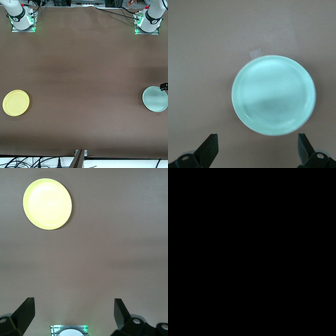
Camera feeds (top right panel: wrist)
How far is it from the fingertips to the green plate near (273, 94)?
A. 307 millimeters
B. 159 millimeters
B. 159 millimeters
